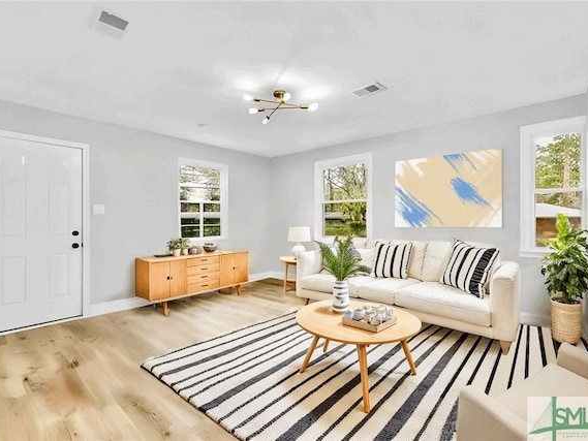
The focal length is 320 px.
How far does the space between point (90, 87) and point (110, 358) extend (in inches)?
97.9

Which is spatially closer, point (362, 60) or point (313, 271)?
point (362, 60)

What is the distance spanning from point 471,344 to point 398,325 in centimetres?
118

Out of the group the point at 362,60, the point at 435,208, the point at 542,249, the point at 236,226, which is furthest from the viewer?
the point at 236,226

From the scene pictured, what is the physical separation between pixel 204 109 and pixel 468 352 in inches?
144

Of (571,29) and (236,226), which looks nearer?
(571,29)

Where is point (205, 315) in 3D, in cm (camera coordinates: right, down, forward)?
(-109, 118, 395)

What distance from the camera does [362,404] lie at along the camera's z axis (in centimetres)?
201

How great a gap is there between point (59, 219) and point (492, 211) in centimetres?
507

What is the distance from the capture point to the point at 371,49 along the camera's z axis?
2318 mm

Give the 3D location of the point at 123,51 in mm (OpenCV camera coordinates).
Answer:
(-1277, -1272, 2415)

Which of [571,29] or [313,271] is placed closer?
[571,29]

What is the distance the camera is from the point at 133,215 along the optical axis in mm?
4385

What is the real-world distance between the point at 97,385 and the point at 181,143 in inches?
139

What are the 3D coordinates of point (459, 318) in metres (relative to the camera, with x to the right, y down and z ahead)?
(1.55, 0.92, 2.91)

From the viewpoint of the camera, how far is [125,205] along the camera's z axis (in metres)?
4.30

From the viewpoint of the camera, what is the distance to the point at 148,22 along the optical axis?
6.78 feet

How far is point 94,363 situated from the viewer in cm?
268

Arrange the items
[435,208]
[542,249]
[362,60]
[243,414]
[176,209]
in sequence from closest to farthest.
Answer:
[243,414]
[362,60]
[542,249]
[435,208]
[176,209]

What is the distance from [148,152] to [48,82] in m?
1.61

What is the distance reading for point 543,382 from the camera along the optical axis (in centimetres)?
145

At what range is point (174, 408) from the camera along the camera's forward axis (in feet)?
6.66

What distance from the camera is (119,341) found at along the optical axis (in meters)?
3.14
